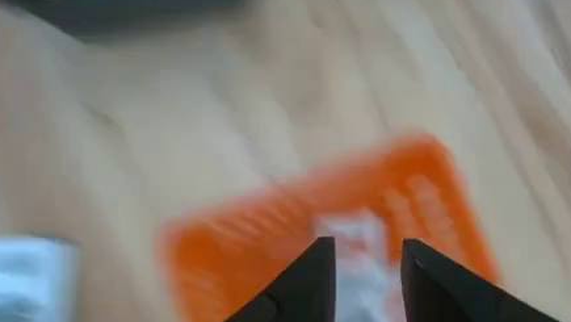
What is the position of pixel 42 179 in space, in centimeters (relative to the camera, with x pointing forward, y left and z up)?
(19.6, 10.5, -0.8)

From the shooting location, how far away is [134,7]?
21.7 cm

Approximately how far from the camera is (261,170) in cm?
21.0

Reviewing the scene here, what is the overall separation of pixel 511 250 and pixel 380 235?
78 mm

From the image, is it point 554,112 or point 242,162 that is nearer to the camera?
point 242,162

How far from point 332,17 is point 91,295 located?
0.179m

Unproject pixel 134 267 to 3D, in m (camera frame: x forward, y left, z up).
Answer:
(0.192, 0.066, -0.047)

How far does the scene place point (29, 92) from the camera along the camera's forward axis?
0.670ft

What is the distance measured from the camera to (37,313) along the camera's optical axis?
184mm

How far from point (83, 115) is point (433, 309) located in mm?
181

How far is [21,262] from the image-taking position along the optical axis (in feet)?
0.615

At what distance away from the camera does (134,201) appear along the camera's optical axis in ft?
0.653

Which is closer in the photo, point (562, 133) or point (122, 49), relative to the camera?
point (122, 49)

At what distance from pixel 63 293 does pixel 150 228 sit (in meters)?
0.043

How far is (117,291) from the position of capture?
0.189m

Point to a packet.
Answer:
[355, 271]

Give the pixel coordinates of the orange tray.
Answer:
[276, 235]

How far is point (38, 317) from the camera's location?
183 millimetres

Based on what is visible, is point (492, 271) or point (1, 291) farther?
point (492, 271)
